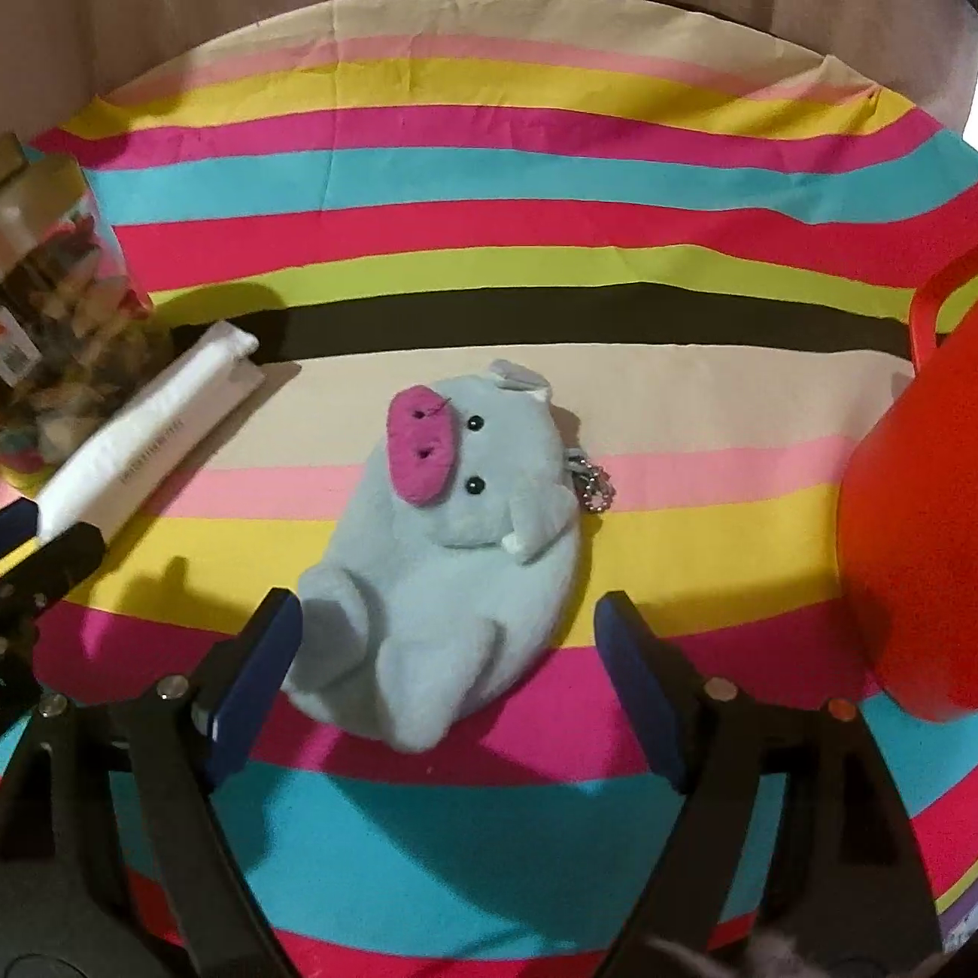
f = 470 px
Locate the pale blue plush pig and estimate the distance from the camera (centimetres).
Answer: (442, 565), 13.0cm
